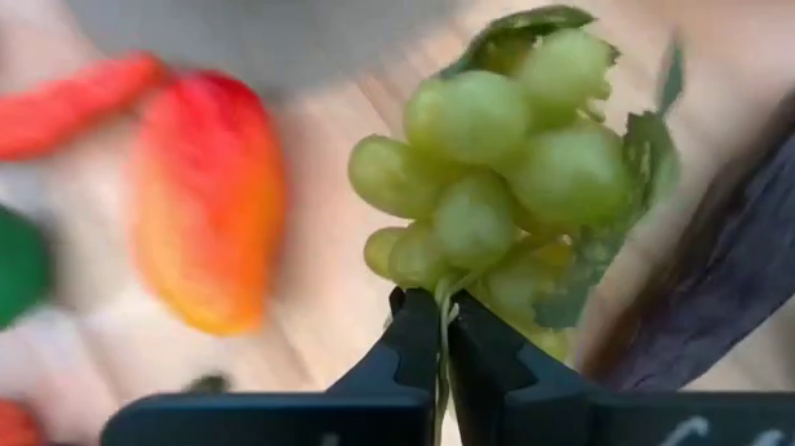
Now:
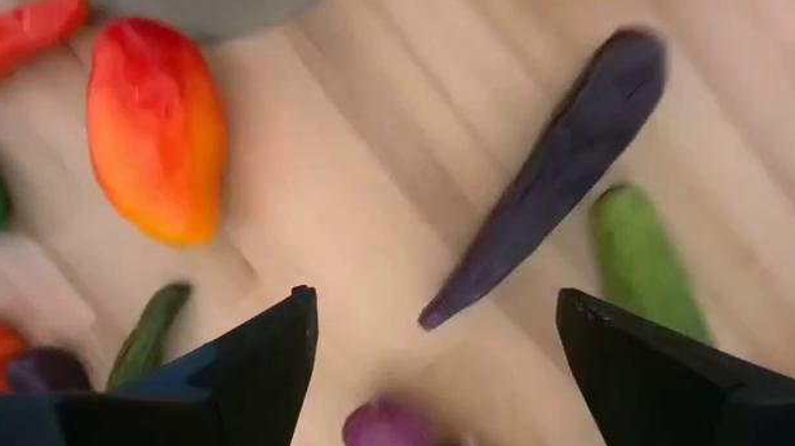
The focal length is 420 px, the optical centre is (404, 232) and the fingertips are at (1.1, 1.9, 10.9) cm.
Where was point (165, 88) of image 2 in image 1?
[225, 151]
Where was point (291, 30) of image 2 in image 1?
[365, 85]
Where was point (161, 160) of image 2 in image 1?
[211, 233]
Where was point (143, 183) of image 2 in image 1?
[188, 259]
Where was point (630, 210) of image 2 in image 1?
out of view
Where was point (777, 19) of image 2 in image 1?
out of view
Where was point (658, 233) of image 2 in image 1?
out of view
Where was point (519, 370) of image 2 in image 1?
out of view
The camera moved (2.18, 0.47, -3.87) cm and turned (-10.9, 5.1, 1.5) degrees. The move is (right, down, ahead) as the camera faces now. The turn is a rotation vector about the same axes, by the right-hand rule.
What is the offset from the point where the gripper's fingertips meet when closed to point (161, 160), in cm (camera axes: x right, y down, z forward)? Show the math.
Match in image 1: (211, 233)
Lens distortion: small
Without the rotation = (211, 233) rotated by (10.9, -5.1, -1.5) degrees = (159, 156)
Shift in y = 156 - 160 = -4 px, too small to triangulate
Depth by eye: about 20.6 cm
Right of the camera = (x - centre x) * depth / focal length = (161 - 404) * 20.6 / 420 = -11.9 cm
Down from the camera = (y - centre y) * depth / focal length = (160 - 232) * 20.6 / 420 = -3.5 cm
Offset = (right, down, depth) - fingertips = (-11.9, -3.5, 20.6) - (1.1, 1.9, 10.9) = (-13.0, -5.4, 9.7) cm
If I closed now, would that point be between the fingertips? no
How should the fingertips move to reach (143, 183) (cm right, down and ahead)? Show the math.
Match in image 1: (188, 259)
Lens distortion: small
Without the rotation = (188, 259) rotated by (10.9, -5.1, -1.5) degrees = (137, 185)
Shift in x = 137 - 143 = -6 px, too small to triangulate
Depth by eye: about 20.7 cm
Right of the camera: about -13.0 cm
Down from the camera: about -2.5 cm
Offset = (right, down, depth) - fingertips = (-13.0, -2.5, 20.7) - (1.1, 1.9, 10.9) = (-14.1, -4.4, 9.8) cm
If I closed now, would that point be between the fingertips? no
